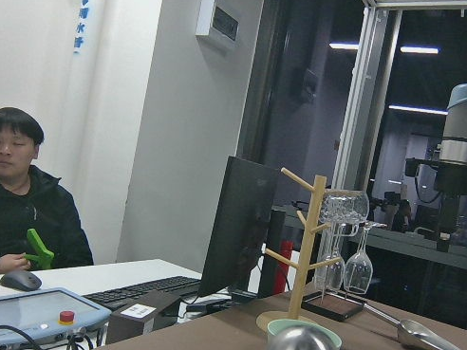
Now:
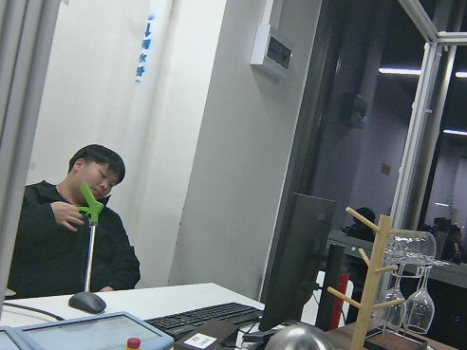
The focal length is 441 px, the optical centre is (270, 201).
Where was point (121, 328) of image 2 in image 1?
[55, 303]
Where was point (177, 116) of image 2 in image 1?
[119, 89]
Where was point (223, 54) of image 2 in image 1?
[166, 24]
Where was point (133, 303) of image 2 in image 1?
[71, 279]
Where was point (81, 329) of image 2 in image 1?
[10, 306]
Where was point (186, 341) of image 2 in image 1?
[123, 312]
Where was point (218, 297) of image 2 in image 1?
[164, 272]
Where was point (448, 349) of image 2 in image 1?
[385, 307]
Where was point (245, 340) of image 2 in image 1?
[188, 310]
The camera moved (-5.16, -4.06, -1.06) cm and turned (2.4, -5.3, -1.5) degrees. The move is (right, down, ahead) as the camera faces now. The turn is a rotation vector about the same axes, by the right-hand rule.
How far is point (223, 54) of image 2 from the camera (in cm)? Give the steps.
Same point in image 1: (166, 24)
Lens distortion: small
Without the rotation = (166, 24) rotated by (-2.4, 5.3, 1.5) degrees = (214, 46)
Parallax in x = 214 − 223 = -9 px, too small to triangulate
Estimated depth ≈ 245.6 cm
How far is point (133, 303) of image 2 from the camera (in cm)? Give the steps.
Same point in image 1: (71, 279)
Lens distortion: small
Without the rotation = (71, 279) rotated by (-2.4, 5.3, 1.5) degrees = (115, 290)
Parallax in x = 115 − 133 = -18 px
Pixels from centre = 115 − 270 = -155 px
Depth = (focal length × move right − pixels from centre × move ahead) ÷ parallax = (441 × (-5.16) − (-155) × (-1.06)) ÷ (-18) = (-2275.56 − 164.3) ÷ (-18) = -2439.86 ÷ (-18) = 135.5 cm
